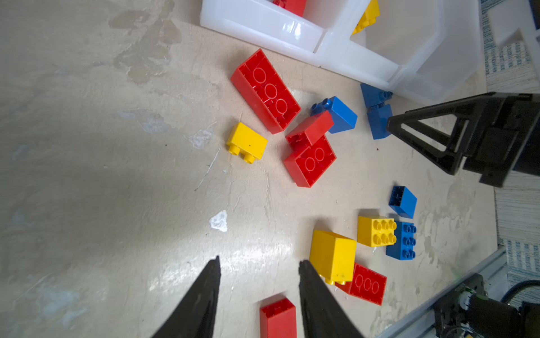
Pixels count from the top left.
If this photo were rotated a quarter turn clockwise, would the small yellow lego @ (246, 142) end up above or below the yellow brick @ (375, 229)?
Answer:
above
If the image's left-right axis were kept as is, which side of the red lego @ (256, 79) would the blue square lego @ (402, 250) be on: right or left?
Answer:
right
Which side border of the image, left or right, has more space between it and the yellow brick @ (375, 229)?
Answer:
left
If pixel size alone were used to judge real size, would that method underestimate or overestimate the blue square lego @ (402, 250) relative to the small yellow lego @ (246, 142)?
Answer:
underestimate
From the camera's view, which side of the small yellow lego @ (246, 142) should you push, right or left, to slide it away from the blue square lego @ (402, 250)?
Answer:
right
